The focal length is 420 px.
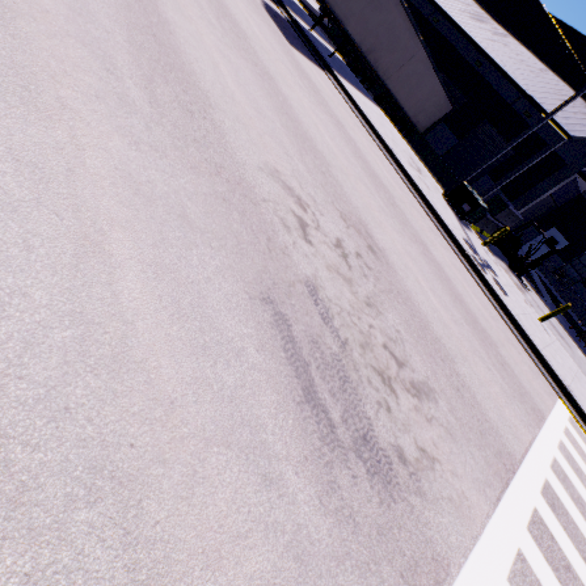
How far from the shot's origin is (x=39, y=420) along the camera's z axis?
2.38m

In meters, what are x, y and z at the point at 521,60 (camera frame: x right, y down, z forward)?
(12.76, -13.08, 23.35)

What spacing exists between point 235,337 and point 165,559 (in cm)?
186

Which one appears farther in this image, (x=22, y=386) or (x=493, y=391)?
(x=493, y=391)

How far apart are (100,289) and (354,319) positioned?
3767mm

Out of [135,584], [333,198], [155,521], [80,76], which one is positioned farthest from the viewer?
[333,198]

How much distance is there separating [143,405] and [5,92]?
307 centimetres

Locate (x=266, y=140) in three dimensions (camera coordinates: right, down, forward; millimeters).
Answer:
(-501, -2866, 7645)

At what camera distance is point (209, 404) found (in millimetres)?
3340

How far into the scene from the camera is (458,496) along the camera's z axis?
5399mm

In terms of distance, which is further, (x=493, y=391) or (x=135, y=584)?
(x=493, y=391)

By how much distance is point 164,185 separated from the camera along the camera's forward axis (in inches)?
177

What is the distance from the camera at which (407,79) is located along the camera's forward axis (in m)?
23.6

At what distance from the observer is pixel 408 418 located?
5.58m

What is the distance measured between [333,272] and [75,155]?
3.93 m

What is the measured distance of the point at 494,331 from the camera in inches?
473

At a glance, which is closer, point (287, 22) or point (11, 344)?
point (11, 344)

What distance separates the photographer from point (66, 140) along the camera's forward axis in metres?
3.74

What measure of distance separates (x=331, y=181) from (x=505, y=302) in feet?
27.4

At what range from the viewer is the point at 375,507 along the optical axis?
13.6 feet

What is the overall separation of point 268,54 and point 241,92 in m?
4.80

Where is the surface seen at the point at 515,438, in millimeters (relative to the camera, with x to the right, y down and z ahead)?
(4021, 2603, 8121)

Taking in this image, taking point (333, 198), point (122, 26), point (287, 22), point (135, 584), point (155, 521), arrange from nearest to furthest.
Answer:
point (135, 584)
point (155, 521)
point (122, 26)
point (333, 198)
point (287, 22)
